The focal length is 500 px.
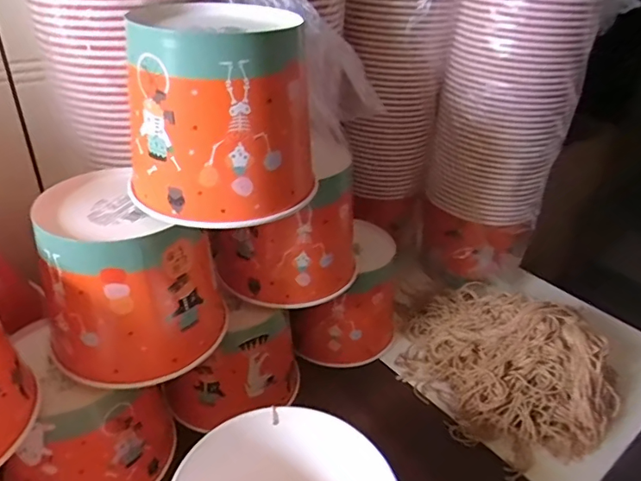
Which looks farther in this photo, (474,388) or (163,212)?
(474,388)

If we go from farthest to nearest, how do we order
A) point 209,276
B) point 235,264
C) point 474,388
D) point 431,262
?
point 431,262
point 474,388
point 235,264
point 209,276

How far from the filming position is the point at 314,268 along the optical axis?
1.664ft

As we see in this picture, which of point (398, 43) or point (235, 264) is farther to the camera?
point (398, 43)

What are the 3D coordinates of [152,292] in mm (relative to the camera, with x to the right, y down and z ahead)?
(-133, 41, 393)

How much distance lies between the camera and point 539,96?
661 millimetres

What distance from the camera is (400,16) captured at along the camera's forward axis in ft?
2.066

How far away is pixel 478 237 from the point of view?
0.750 m

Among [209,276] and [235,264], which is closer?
[209,276]

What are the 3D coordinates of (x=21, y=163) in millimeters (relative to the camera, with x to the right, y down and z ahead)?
(-354, -91, 593)

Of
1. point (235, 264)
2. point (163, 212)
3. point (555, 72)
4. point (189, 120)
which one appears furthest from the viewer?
point (555, 72)

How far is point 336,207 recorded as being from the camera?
19.86 inches

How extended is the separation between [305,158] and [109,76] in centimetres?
19.4

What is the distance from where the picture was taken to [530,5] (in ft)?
1.958

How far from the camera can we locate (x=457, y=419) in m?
0.581

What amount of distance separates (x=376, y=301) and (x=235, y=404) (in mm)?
206

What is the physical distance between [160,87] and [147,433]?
1.037 feet

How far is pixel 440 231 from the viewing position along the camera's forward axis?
77.8 cm

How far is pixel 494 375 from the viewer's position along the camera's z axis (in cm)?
57.7

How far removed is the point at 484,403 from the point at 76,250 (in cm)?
44.6

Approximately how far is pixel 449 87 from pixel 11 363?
59.7 centimetres

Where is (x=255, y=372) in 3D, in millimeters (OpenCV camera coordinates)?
(-68, 139, 522)

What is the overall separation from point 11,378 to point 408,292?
0.579m
